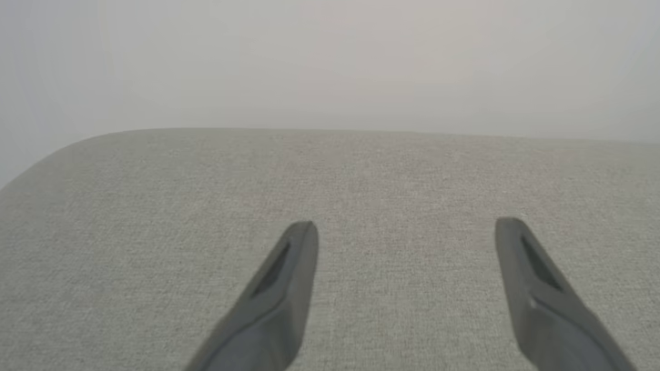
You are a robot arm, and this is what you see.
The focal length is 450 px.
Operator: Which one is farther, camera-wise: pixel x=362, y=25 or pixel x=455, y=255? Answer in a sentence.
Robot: Pixel x=362, y=25 sits farther back.
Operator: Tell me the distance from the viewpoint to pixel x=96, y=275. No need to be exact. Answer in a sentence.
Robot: I'd say 322 millimetres.
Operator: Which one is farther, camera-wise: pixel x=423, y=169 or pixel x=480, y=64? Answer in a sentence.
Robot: Pixel x=480, y=64 is more distant.
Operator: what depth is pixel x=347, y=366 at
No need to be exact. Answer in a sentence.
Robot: Pixel x=347, y=366 sits about 242 millimetres away.
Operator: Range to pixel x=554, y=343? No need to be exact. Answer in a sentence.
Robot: The camera is 68 millimetres from pixel x=554, y=343.
